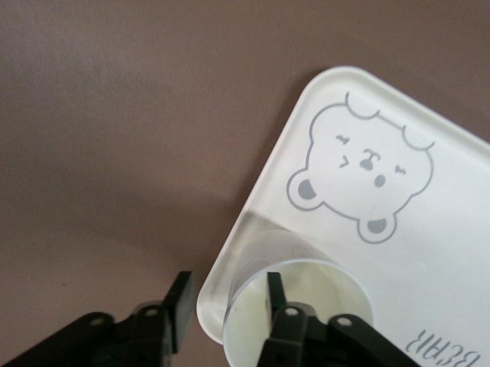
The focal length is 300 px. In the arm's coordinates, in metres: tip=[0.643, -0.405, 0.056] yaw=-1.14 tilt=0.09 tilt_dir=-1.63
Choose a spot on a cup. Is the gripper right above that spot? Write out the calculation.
Cup: at (315, 282)
Spot straight below the gripper: (228, 298)
Error right in the image ≈ 0.062 m
Error up in the image ≈ -0.013 m (measured in the arm's xy plane; from this camera angle, the point appears above the landing spot)
Image right, in the arm's axes = (cos(yaw), sin(yaw)) = (cos(-1.14), sin(-1.14)) = (0.418, -0.909)
Image up, in the arm's axes = (-sin(yaw), cos(yaw)) = (0.909, 0.418)
Move = error right × image right + error up × image up = 0.062 × (0.418, -0.909) + (-0.013) × (0.909, 0.418) = (0.014, -0.062) m
Target = tip + move = (0.643, -0.405) + (0.014, -0.062) = (0.657, -0.467) m
Length of the move = √(0.014² + (-0.062)²) = 0.064 m
Lined up (within 0.02 m)? 0.064 ≥ 0.02, so no
